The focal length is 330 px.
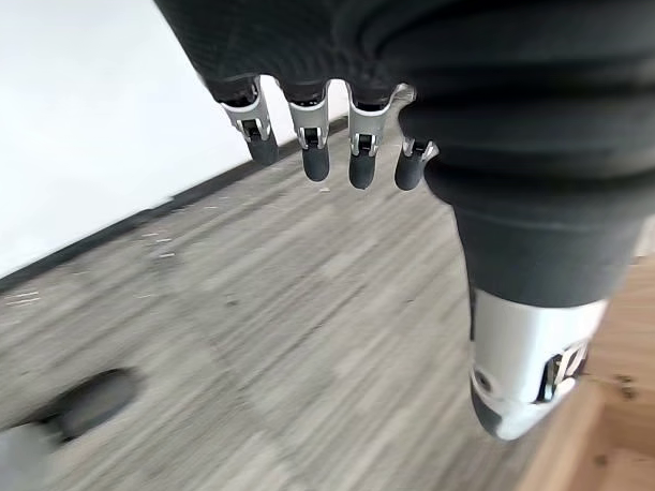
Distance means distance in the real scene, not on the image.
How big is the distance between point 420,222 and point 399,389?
1.313ft

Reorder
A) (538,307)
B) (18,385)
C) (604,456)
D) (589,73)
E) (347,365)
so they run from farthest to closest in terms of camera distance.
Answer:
(604,456) → (347,365) → (18,385) → (538,307) → (589,73)

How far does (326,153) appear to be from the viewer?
7.30 inches

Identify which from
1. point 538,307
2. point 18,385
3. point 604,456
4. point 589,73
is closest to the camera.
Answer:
point 589,73

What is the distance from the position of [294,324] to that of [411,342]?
0.30 meters

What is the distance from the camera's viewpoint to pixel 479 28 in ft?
0.16

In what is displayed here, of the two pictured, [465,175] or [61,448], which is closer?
[465,175]

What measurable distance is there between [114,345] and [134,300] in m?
0.07

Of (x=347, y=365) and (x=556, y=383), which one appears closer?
(x=556, y=383)

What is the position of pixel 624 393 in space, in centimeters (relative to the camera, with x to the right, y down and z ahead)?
(100.1, 50.0, 107.9)

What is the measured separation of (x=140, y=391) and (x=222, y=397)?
12.5cm

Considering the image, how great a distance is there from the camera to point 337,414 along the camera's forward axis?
2.191ft

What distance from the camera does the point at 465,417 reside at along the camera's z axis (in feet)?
2.72

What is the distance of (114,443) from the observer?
0.50m

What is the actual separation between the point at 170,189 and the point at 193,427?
420mm

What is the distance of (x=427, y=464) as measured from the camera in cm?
75.7

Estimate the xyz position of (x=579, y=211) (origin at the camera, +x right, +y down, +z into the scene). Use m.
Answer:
(0.040, -0.005, 0.053)

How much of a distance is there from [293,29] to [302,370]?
65.0 centimetres

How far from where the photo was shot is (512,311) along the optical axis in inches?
2.74

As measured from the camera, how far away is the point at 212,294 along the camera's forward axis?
603 mm

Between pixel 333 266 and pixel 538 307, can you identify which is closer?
pixel 538 307

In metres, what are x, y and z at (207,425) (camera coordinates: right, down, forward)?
(-0.202, 0.303, 0.561)

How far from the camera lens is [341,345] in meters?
0.69
